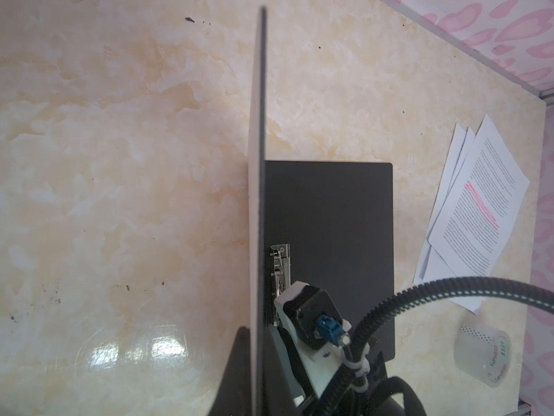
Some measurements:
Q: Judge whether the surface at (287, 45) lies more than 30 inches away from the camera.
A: nope
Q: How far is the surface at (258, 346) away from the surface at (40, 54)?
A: 11.7 inches
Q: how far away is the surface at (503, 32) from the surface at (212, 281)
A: 26.5 inches
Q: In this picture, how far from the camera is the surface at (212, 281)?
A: 10.6 inches
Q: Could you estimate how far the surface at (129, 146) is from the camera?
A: 8.9 inches
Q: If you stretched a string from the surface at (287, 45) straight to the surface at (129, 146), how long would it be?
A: 9.2 inches
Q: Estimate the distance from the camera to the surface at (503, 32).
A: 19.3 inches
